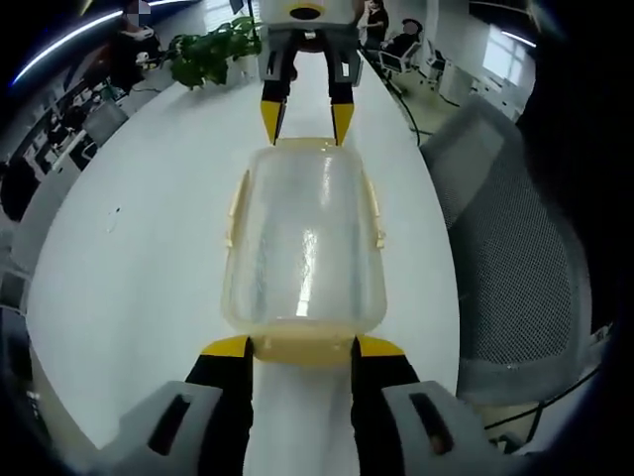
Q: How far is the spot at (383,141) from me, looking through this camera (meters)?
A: 0.356 m
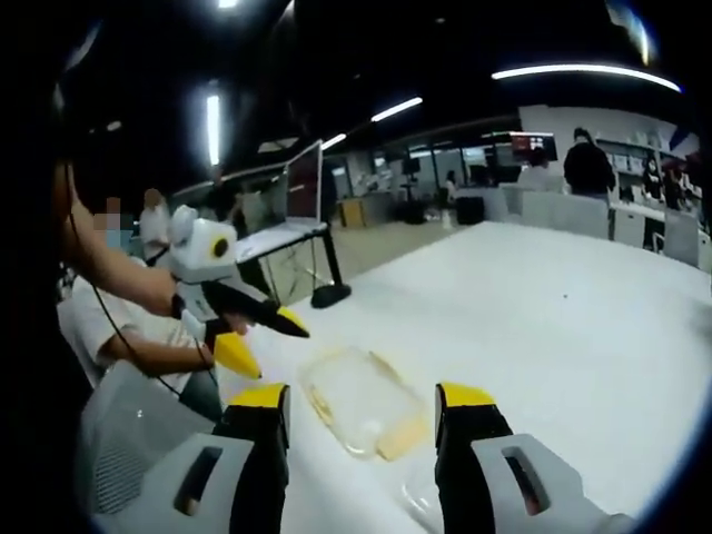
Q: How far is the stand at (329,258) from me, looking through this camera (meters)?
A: 0.870 m
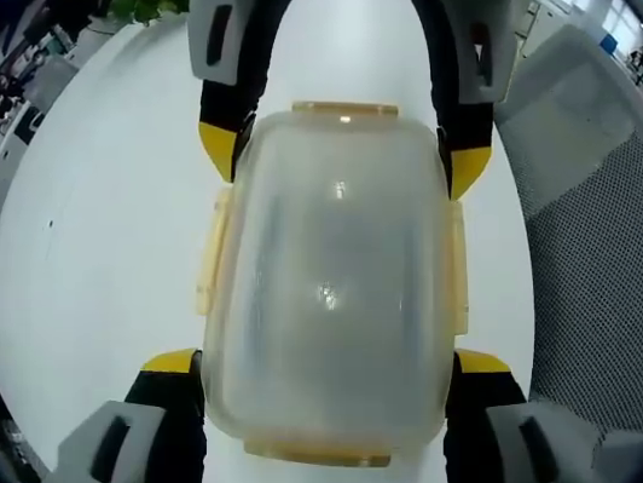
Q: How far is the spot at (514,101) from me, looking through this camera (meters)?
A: 0.202 m
